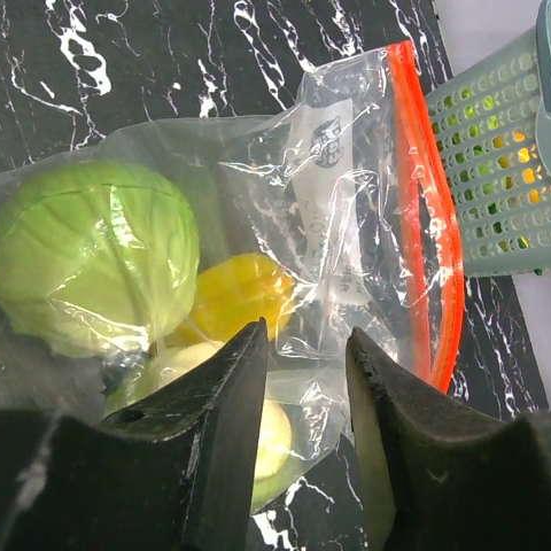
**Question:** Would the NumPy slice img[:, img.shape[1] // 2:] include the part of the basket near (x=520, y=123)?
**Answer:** yes

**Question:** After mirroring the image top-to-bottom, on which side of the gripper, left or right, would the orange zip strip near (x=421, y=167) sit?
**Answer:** right

